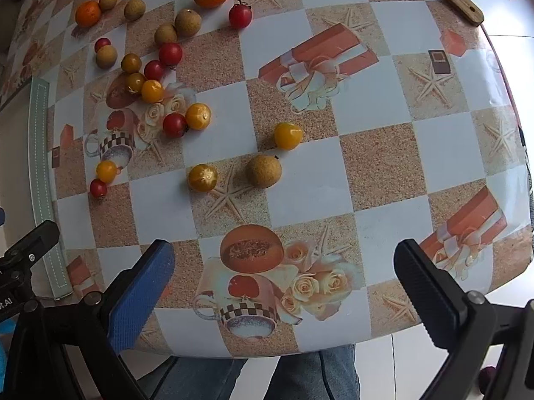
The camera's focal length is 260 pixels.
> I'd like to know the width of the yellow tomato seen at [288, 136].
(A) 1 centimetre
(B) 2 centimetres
B
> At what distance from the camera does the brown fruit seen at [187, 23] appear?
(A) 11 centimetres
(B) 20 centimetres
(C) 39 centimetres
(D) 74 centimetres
B
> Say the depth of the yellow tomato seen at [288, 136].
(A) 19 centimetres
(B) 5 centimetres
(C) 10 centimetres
A
